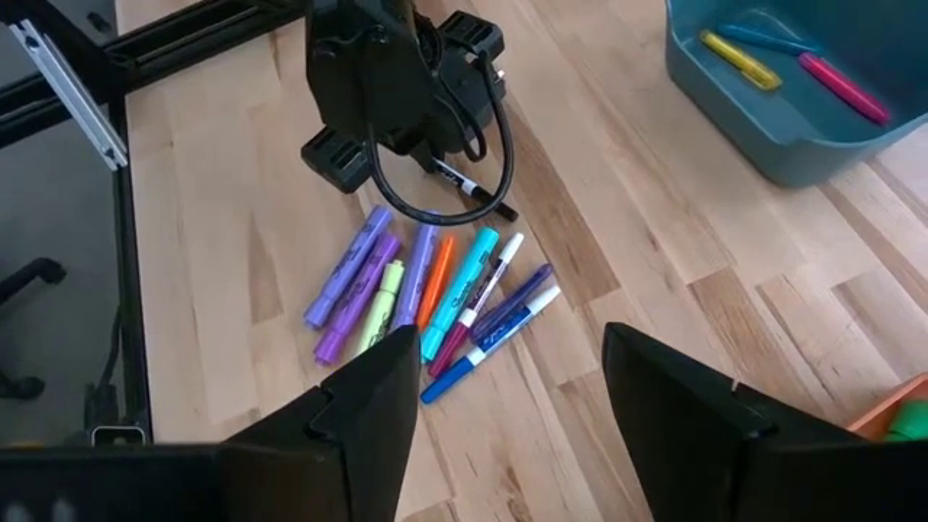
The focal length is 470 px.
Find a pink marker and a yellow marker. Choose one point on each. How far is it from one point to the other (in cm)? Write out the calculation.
Pink marker: at (864, 103), depth ≈ 38.4 cm
Yellow marker: at (756, 71), depth ≈ 41.3 cm
Difference across the image ≈ 8.2 cm
Depth difference = 41.3 - 38.4 = 2.9 cm
Straight-line distance = √(difference across the image² + depth difference²) = √(8.2² + 2.9²) = 8.7 cm
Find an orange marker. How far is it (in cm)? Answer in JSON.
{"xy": [440, 274], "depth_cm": 39.2}
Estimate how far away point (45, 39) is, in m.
0.474
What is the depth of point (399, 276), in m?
0.393
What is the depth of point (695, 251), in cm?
37.3
